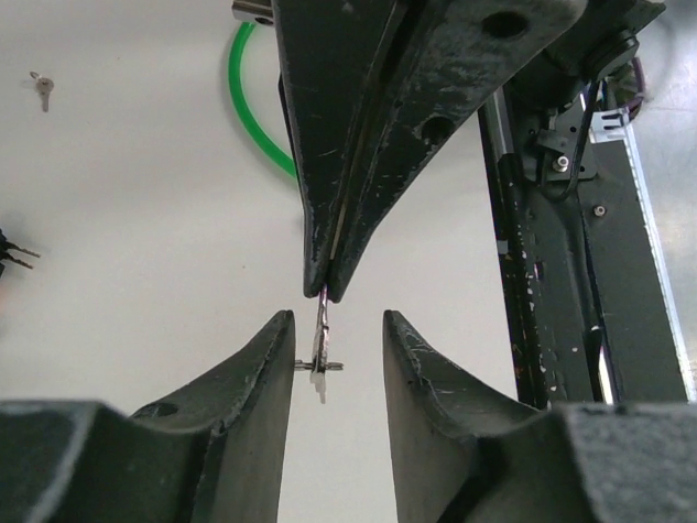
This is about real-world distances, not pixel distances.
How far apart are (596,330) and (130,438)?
435mm

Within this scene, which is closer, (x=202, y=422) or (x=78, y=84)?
(x=202, y=422)

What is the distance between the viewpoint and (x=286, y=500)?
369mm

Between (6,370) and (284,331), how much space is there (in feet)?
1.247

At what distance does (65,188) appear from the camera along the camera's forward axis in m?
0.423

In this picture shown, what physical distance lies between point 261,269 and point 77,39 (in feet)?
0.984

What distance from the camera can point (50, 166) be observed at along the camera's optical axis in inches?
16.85

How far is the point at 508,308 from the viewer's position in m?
0.423

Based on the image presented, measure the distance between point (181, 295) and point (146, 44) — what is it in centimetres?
25.6

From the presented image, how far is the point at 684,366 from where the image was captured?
1.317 ft

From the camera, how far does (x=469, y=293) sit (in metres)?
0.415

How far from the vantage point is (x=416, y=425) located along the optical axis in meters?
0.076

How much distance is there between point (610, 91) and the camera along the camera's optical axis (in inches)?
18.21

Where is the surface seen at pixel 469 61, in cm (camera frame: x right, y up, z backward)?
(2.3, 3.8, -9.1)

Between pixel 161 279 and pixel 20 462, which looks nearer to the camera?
pixel 20 462

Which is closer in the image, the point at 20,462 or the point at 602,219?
the point at 20,462

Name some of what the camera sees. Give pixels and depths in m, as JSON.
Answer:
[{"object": "loose key", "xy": [41, 89], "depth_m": 0.446}]

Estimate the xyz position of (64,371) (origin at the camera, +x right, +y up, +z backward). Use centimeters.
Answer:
(-23.5, -9.1, -38.6)
